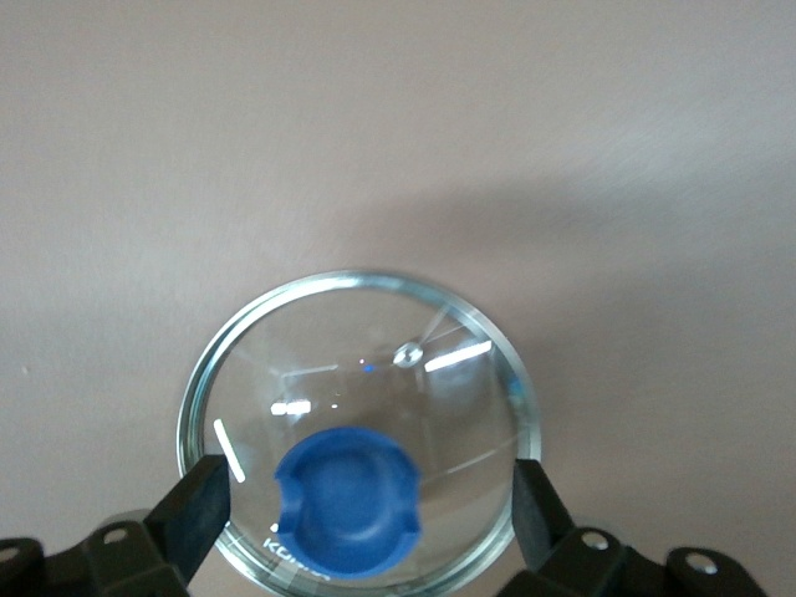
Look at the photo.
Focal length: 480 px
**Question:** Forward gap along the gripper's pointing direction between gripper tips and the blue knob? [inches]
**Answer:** About 0.6 inches.

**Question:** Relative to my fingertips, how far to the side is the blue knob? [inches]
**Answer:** 0.4 inches to the left.

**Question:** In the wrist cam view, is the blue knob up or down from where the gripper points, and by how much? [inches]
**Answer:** 0.5 inches down.

